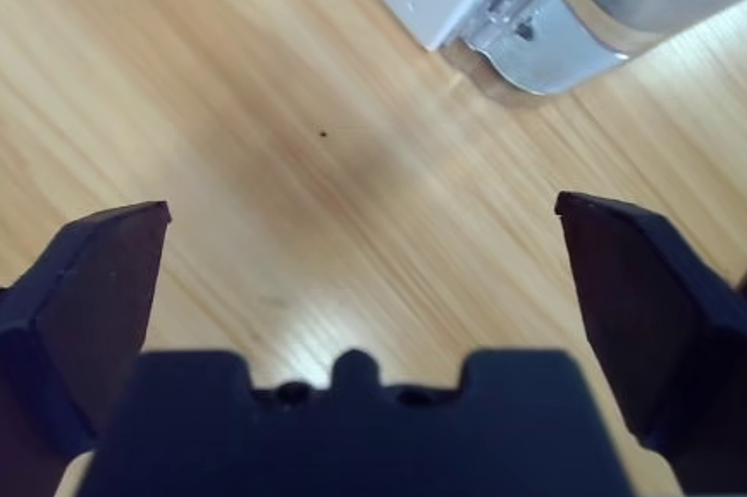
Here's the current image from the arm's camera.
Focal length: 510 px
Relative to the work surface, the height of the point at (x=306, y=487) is 21.9 centimeters.
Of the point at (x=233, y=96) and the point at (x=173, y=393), the point at (x=233, y=96) is lower.
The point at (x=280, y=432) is 21.4 centimeters above the work surface.
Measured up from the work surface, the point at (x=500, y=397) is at 21.5 centimeters.
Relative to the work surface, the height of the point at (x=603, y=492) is 22.4 centimeters.
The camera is 26.6 centimeters above the work surface.
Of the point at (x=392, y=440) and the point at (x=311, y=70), the point at (x=311, y=70) is lower.
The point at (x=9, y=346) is 19.0 centimeters above the work surface.
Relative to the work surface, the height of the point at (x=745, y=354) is 20.5 centimeters.
